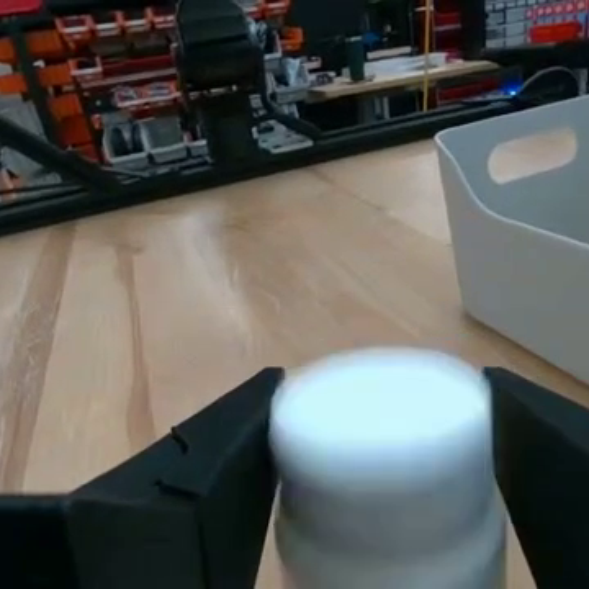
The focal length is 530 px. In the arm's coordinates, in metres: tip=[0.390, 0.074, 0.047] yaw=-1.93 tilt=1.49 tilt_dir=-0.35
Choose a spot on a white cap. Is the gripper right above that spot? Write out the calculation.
White cap: at (380, 429)
Where the gripper would land: below the image
Error right in the image: about -0.001 m
Error up in the image: about -0.027 m (measured in the arm's xy plane; from this camera angle, the point appears above the landing spot)
Image right, in the arm's axes = (cos(yaw), sin(yaw)) = (cos(-1.93), sin(-1.93)) = (-0.352, -0.936)
Image up, in the arm's axes = (-sin(yaw), cos(yaw)) = (0.936, -0.352)
Move = error right * image right + error up * image up = -0.001 * (-0.352, -0.936) + (-0.027) * (0.936, -0.352) = (-0.025, 0.010) m
Goal = tip + move = (0.390, 0.074) + (-0.025, 0.010) = (0.365, 0.084) m
Length of the move = sqrt((-0.025)^2 + 0.010^2) = 0.027 m
Lined up (within 0.02 m)? 0.027 >= 0.02, so no
